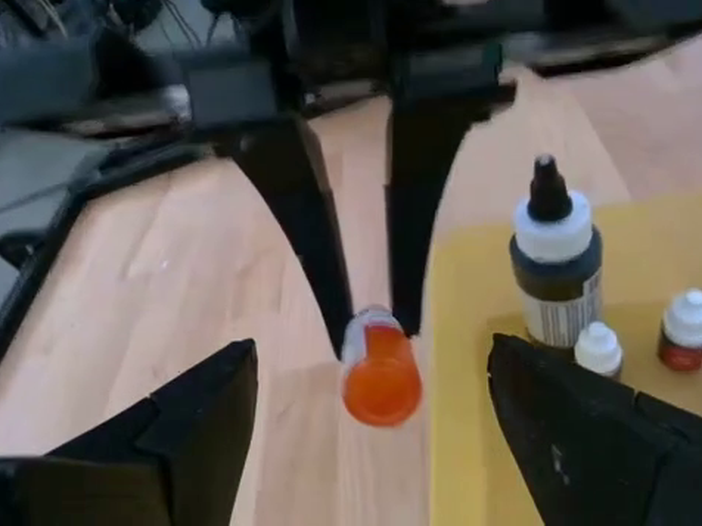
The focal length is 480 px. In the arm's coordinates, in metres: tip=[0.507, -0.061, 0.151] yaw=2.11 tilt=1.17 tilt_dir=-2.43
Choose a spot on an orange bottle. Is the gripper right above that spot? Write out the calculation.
Orange bottle: pixel (382, 386)
Spot straight below the gripper: (385, 374)
Error right in the image ≈ -0.002 m
Error up in the image ≈ -0.003 m
Image right, in the arm's axes = (cos(yaw), sin(yaw)) = (cos(2.11), sin(2.11)) = (-0.513, 0.858)
Image up, in the arm's axes = (-sin(yaw), cos(yaw)) = (-0.858, -0.513)
Move = error right × image right + error up × image up = -0.002 × (-0.513, 0.858) + (-0.003) × (-0.858, -0.513) = (0.004, 0.000) m
Target = tip + move = (0.507, -0.061) + (0.004, 0.000) = (0.511, -0.061) m
Length of the move = √(0.004² + 0.000²) = 0.004 m
Lined up (within 0.02 m)? 0.004 < 0.02, so yes
